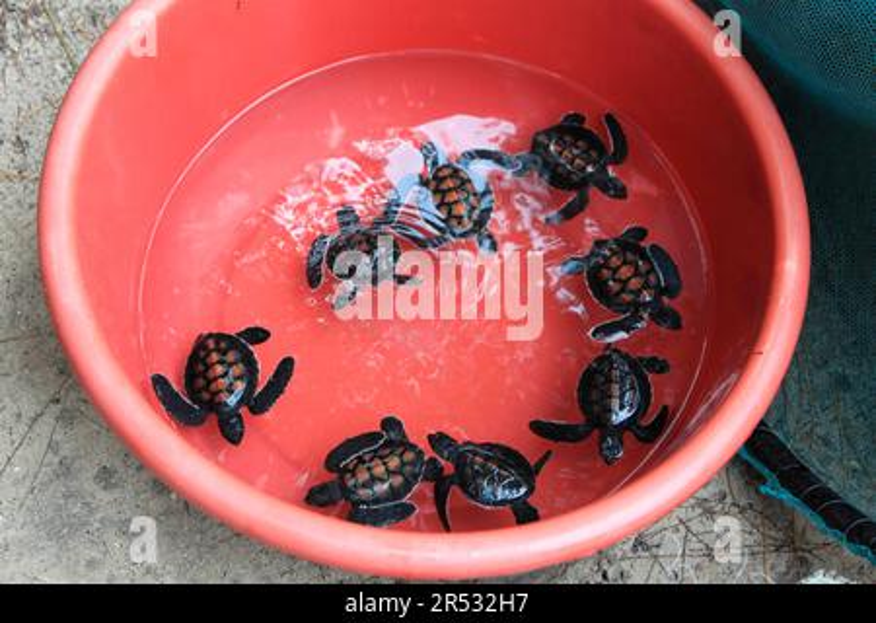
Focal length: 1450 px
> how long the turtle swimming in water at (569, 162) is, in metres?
0.093 m end to end.
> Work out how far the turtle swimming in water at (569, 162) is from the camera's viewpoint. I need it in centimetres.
It's 83.6 cm away.
